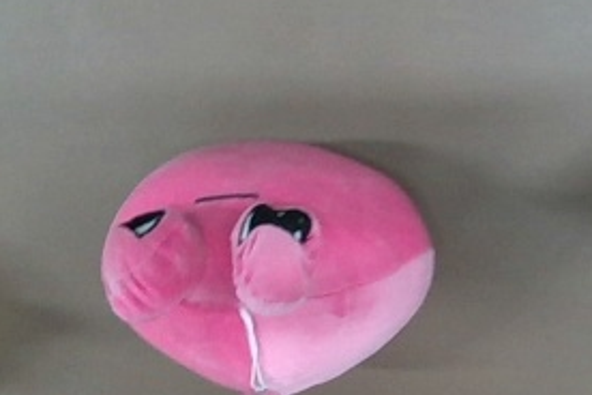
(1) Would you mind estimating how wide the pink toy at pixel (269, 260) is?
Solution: Best guess: 15.8 centimetres.
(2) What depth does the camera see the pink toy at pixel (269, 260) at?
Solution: The pink toy at pixel (269, 260) sits about 36.5 centimetres away.
